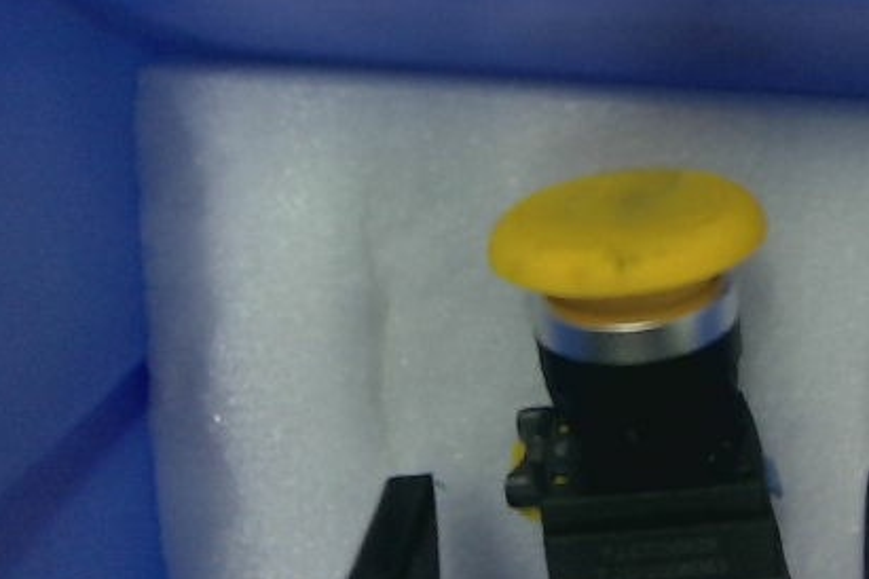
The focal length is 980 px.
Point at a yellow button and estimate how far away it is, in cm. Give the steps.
Pixel: (652, 229)
Edges: (488, 248), (764, 220)
Size in the image = √((764 − 488)² + (248 − 220)²) = 277 px
Actual size ≈ 4.3 cm
Depth = focal length × actual size / size in the image = 980 × 4.3 / 277 = 15.2 cm
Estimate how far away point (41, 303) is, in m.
0.15
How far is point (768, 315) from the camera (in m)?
0.17
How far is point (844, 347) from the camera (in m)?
0.17
